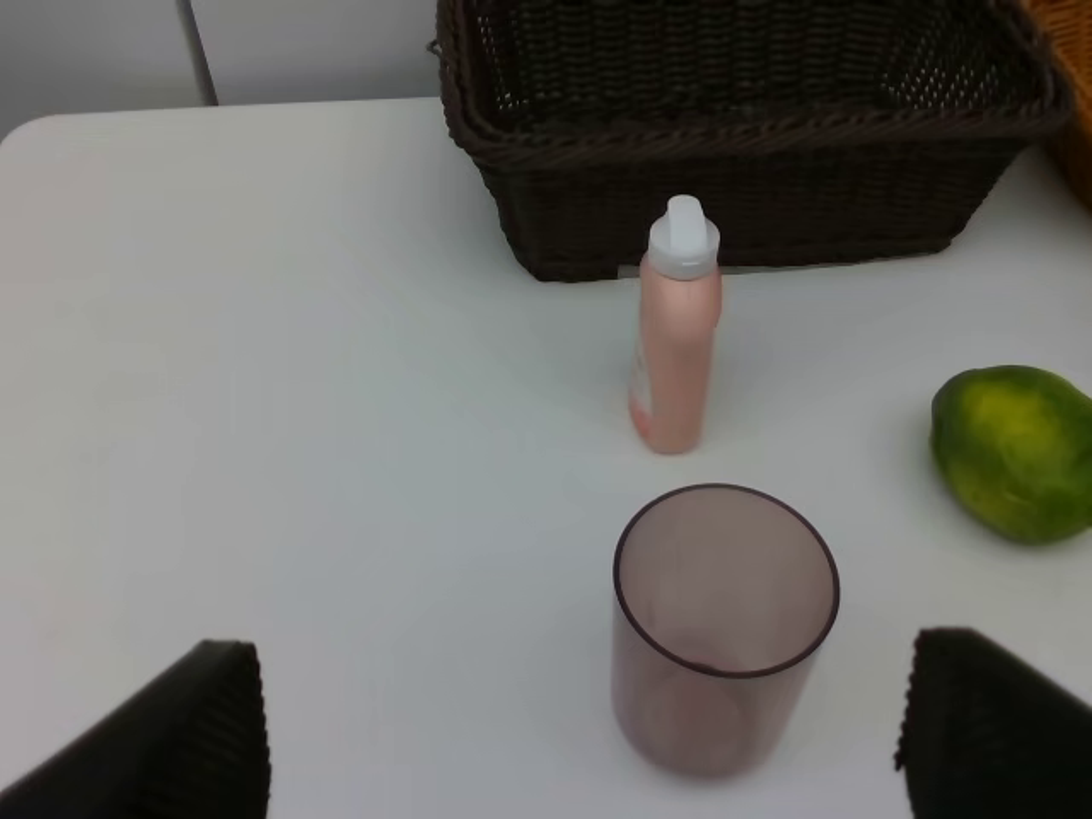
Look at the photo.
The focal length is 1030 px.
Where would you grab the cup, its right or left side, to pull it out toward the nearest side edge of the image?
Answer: right
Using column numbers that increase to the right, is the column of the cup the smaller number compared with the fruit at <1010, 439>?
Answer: yes
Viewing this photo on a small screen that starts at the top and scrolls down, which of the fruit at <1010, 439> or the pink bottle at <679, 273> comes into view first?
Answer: the pink bottle
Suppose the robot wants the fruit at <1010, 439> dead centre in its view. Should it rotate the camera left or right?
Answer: right
